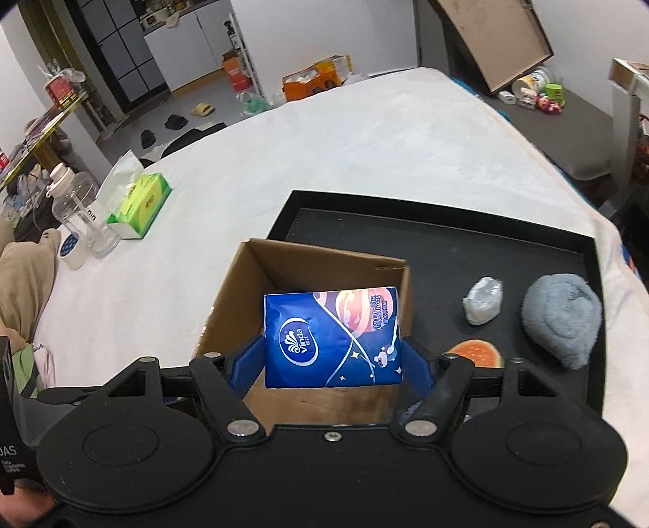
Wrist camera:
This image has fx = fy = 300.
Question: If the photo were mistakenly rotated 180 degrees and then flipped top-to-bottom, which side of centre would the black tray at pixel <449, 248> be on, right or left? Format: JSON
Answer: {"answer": "left"}

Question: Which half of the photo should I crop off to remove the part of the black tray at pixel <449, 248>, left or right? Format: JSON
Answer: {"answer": "right"}

